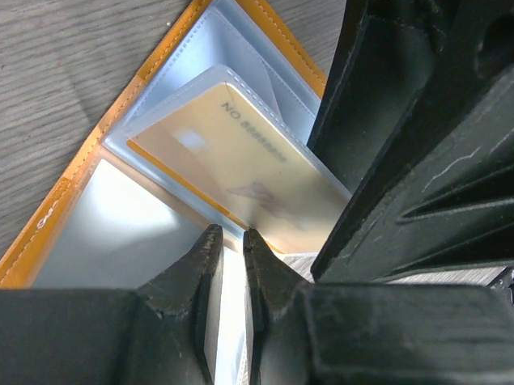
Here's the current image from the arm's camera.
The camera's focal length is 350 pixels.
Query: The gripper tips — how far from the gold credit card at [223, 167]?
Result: 45 millimeters.
